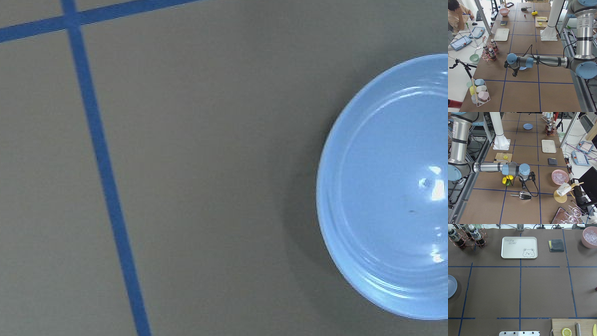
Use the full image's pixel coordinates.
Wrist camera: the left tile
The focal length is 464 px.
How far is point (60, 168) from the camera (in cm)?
33.3
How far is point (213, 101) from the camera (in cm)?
34.5
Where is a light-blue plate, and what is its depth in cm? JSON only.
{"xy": [415, 184], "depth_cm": 35.8}
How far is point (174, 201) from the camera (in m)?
0.34
